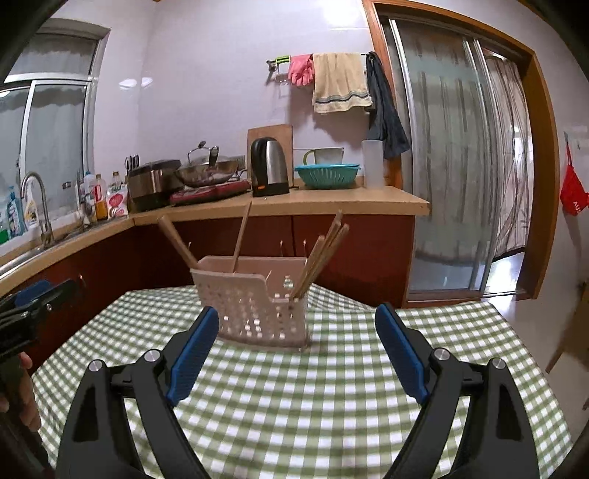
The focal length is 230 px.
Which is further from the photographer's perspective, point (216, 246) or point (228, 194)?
point (228, 194)

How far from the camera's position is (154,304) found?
49.7cm

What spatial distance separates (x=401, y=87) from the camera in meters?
0.96

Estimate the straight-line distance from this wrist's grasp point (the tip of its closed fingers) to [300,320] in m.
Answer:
0.22

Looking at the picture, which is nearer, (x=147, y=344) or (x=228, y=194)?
(x=147, y=344)

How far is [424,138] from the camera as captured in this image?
118.0 centimetres

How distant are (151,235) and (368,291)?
2.895 feet

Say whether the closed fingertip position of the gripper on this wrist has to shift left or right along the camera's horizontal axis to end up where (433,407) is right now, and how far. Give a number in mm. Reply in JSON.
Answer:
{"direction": "right", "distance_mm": 42}

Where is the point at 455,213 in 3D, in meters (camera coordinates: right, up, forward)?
(1.118, 0.240, 1.283)

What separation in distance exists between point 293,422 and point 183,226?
2.447 feet

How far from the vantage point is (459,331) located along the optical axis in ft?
1.08

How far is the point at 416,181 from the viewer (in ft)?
3.73

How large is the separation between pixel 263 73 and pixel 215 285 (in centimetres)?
126.0

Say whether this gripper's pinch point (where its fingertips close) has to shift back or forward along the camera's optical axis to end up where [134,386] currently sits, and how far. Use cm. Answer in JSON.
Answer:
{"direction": "back", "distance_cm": 7.7}

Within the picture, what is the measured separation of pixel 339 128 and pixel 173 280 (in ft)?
3.58

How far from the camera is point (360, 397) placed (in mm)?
249

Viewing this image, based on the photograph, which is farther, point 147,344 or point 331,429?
point 147,344

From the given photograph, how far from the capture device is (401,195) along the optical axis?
2.309 ft

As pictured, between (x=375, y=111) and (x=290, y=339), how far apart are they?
107.0 cm

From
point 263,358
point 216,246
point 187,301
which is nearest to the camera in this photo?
point 263,358

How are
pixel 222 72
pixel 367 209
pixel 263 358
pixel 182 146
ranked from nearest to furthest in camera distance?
1. pixel 263 358
2. pixel 367 209
3. pixel 222 72
4. pixel 182 146

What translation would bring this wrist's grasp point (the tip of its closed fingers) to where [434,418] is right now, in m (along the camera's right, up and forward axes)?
(0.040, -0.014, -0.086)

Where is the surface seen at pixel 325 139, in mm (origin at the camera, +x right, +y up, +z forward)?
(151, 572, 1083)

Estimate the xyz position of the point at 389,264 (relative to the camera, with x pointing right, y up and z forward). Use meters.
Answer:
(0.292, -0.052, 0.665)

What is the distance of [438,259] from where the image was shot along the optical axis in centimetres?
141.4

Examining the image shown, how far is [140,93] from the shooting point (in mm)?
1142

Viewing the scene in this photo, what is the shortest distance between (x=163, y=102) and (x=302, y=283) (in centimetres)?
168.3
